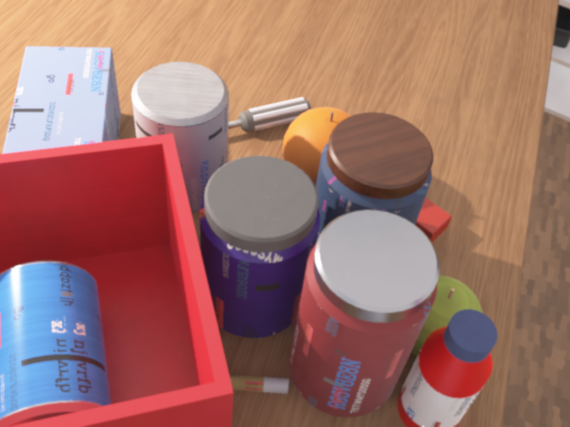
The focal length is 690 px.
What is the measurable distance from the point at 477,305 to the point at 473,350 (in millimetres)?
100

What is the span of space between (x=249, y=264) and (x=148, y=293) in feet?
0.424

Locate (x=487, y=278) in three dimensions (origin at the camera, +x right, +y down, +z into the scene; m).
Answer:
(0.172, 0.055, 0.580)

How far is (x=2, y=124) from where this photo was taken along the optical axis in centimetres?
64.6

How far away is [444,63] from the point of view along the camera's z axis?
2.503ft

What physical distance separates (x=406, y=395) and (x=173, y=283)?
0.658ft

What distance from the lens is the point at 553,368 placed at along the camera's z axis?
1565 millimetres

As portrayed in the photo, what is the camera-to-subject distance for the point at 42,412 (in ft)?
1.323

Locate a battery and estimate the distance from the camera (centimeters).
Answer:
[259,384], 49.3 centimeters

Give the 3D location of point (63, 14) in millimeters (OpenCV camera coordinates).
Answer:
(-240, -215, 758)

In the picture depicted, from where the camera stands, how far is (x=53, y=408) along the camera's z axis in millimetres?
405

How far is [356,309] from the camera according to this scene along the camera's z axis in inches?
15.16

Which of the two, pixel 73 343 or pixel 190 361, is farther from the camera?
pixel 190 361

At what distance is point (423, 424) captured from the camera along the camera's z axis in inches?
18.60

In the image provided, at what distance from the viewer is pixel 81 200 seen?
0.506 meters

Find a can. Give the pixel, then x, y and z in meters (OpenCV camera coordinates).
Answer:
(42, 344), at (-0.147, 0.080, 0.427)

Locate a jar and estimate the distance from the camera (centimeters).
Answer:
[257, 243], 43.4 centimeters

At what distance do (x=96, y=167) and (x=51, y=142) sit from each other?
0.071 m

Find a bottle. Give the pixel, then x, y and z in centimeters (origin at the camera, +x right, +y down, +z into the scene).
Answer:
(449, 371), at (10.2, 9.8, 42.2)

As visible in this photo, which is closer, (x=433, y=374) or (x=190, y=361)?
(x=433, y=374)
